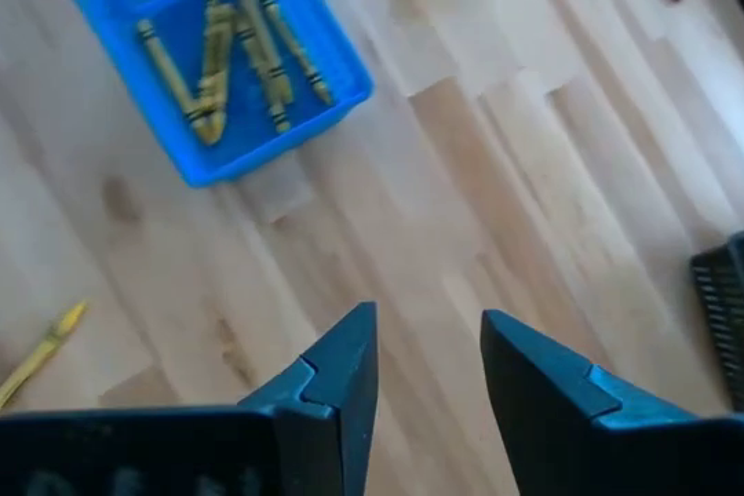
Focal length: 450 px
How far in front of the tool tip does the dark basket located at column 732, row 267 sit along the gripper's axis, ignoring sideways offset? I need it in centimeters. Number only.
16.1
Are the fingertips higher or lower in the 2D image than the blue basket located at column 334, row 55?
lower
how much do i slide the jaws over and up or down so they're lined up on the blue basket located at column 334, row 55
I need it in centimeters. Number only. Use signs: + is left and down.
4.9, -6.9
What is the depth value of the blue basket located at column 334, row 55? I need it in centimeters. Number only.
26.4
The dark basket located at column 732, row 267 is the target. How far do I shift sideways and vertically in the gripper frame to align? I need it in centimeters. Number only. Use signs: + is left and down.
-19.9, 5.4
